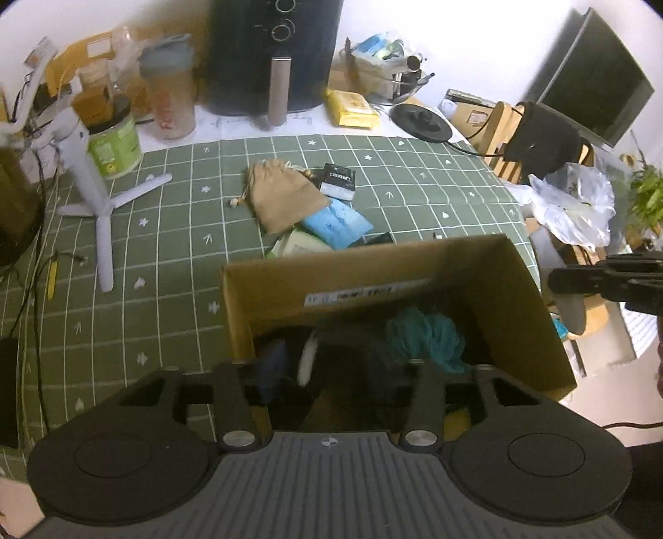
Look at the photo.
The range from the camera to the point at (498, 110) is 577 mm.
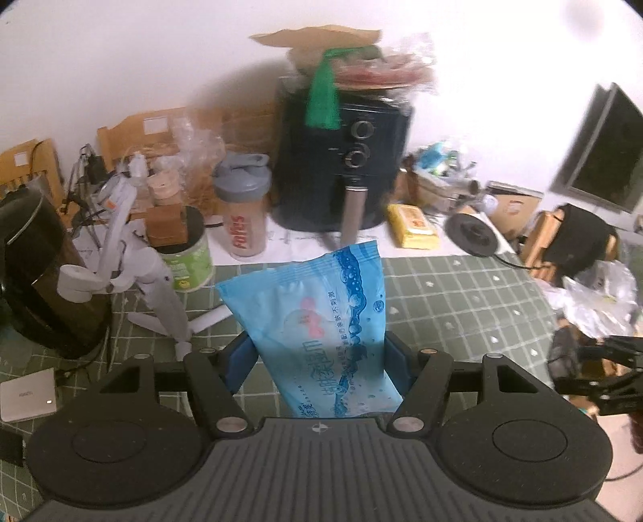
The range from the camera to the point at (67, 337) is 331 mm.
